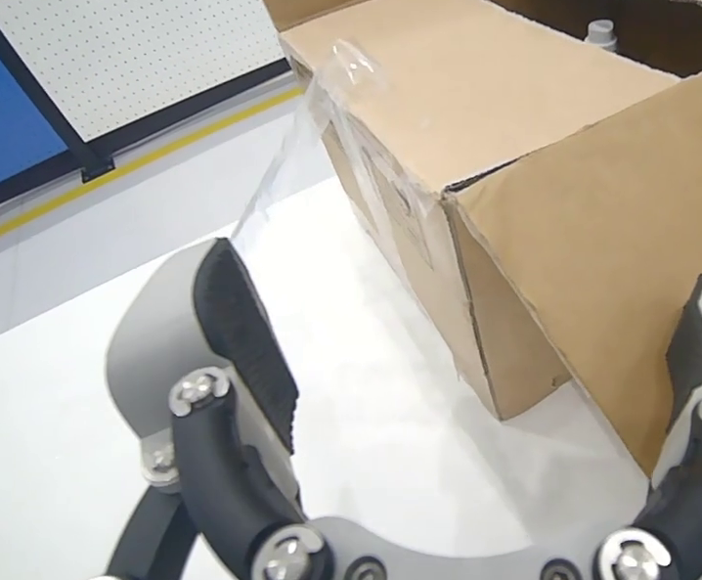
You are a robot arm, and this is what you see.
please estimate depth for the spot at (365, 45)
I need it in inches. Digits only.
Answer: 10.1
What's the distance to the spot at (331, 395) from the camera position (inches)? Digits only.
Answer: 12.2
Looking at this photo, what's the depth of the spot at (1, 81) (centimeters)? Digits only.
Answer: 190.0
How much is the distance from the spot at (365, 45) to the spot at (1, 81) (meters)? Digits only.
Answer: 2.179
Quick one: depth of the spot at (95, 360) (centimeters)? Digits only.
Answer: 40.2
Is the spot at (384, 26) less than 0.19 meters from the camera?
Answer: No.
